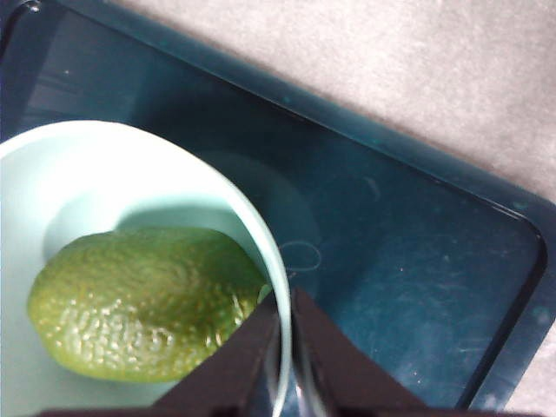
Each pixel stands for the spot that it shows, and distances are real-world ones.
point column 169, row 301 → point column 487, row 291 length - 5 inches
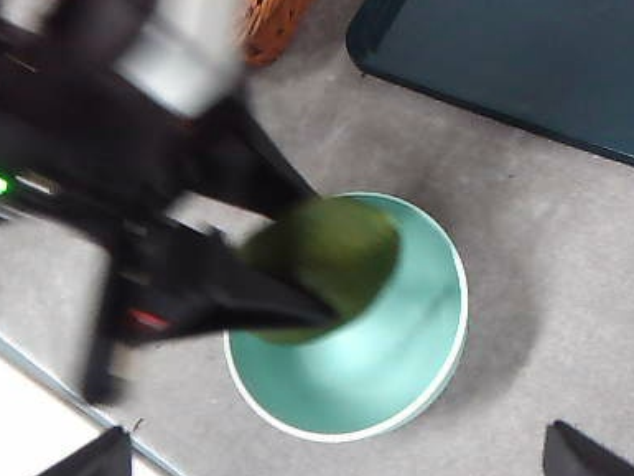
the avocado near column 328, row 254 → the bowl near column 407, row 354 length - 5 inches
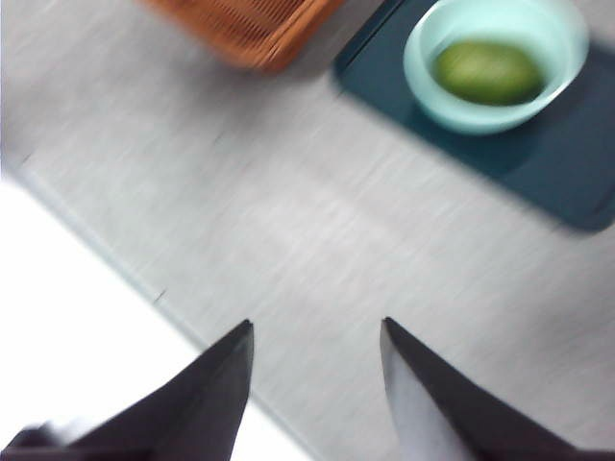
point column 327, row 96 → the bowl near column 463, row 117 length - 5 inches
